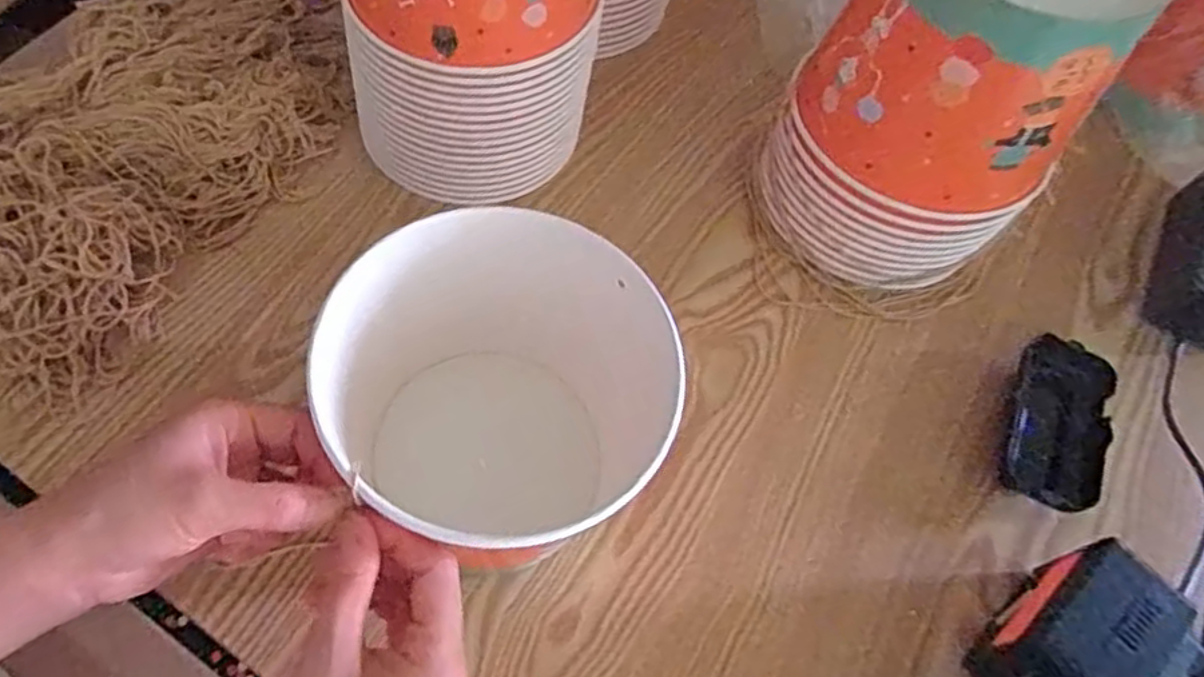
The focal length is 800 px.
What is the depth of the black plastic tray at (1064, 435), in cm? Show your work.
Opposite edges: (1075, 341), (1043, 506)
True size ≈ 10.2 cm
Size in pixels = √((1075 − 1043)² + (506 − 341)²) = 168 px
Depth = focal length × true size / size in pixels = 800 × 10.2 / 168 = 48.6 cm
